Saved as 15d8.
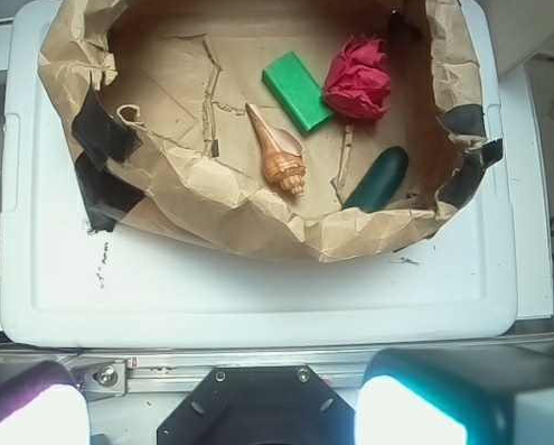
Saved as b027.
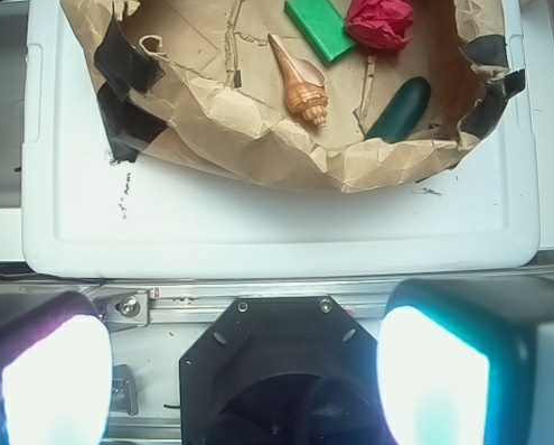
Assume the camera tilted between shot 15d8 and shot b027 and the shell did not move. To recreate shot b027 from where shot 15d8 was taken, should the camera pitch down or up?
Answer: down
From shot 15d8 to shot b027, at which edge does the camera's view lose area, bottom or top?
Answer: top
